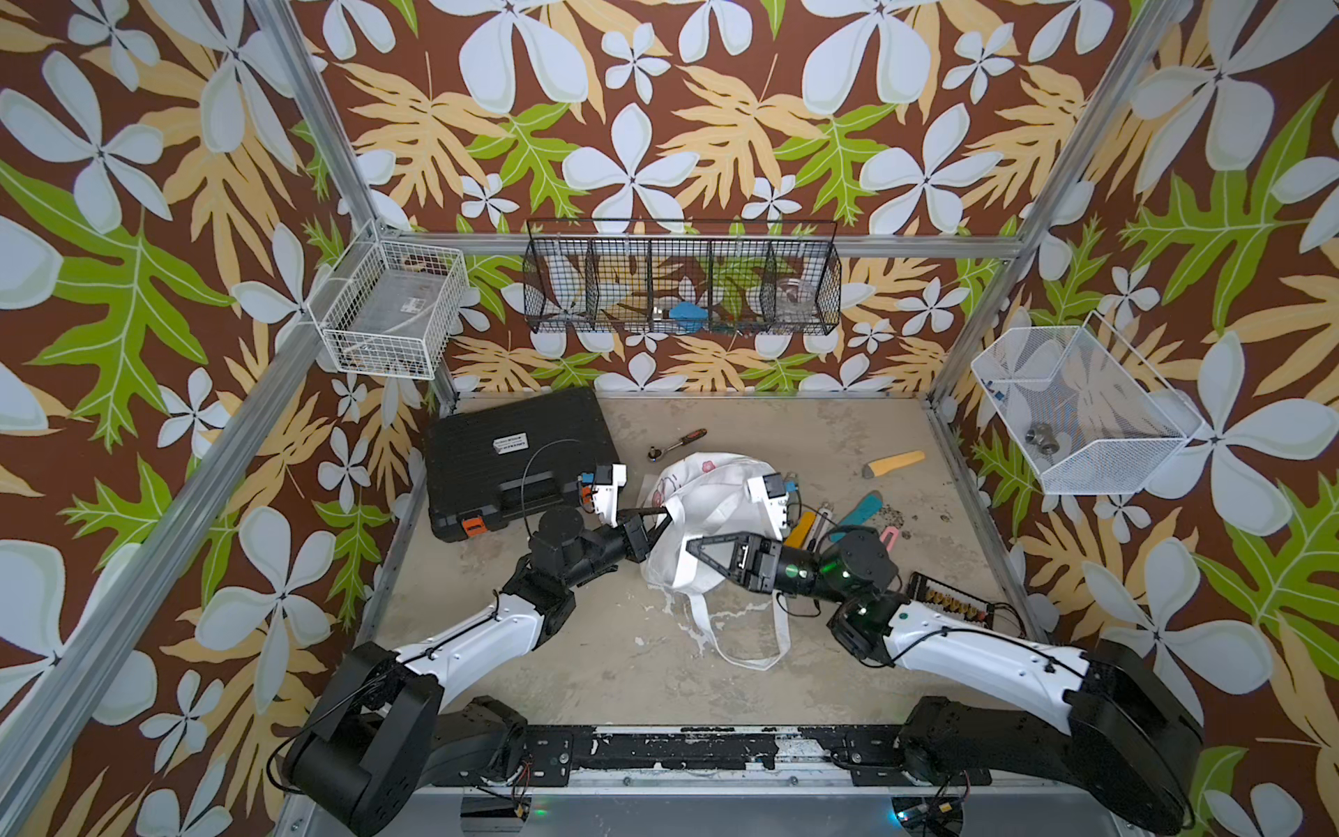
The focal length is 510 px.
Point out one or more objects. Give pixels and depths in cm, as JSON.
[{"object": "metal base rail", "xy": [595, 757], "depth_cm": 76.8}, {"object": "black tool case", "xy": [508, 461], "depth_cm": 102.7}, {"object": "blue object in basket", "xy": [686, 314], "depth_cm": 94.6}, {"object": "black wire basket", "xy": [595, 288], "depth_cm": 100.5}, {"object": "white wire basket", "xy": [389, 305], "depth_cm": 86.2}]
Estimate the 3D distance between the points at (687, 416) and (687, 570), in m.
0.614
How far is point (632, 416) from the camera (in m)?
1.197
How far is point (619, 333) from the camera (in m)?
1.148
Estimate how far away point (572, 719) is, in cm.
79.5
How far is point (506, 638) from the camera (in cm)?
56.0
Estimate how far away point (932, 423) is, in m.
1.217
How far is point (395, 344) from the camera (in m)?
0.775
